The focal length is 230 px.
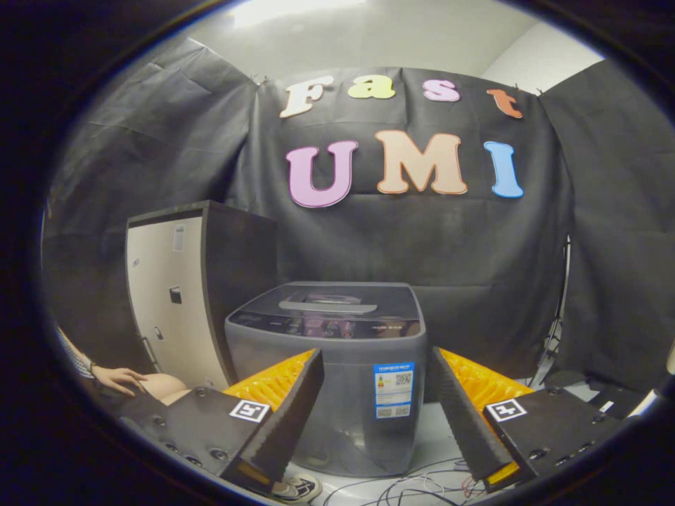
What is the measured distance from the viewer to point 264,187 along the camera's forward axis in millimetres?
927

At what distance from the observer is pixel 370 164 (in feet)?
2.587

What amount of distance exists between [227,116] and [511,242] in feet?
4.703

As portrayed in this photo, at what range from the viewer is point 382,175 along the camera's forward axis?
0.778 m

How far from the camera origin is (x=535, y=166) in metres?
0.629

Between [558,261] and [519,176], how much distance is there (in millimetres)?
443

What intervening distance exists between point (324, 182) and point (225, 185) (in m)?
0.469

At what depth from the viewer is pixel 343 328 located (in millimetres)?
351

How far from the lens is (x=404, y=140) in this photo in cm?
74.5

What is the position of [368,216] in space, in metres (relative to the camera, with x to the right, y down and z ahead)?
(0.104, -0.146, 0.794)

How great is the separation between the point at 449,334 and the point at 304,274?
0.604m

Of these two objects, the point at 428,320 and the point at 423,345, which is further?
the point at 428,320

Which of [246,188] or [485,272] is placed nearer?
[485,272]

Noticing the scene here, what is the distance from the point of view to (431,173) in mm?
733

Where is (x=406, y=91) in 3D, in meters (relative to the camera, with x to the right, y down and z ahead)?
(0.259, -0.858, 0.767)

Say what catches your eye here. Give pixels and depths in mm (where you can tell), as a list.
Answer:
- floor (431,435)
- tall cabinet (191,294): 365 mm
- pale ceiling (365,35)
- thin stand (557,331): 613 mm

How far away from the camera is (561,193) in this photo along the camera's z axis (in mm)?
600

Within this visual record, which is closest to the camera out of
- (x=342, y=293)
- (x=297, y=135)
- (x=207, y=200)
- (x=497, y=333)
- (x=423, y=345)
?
(x=423, y=345)
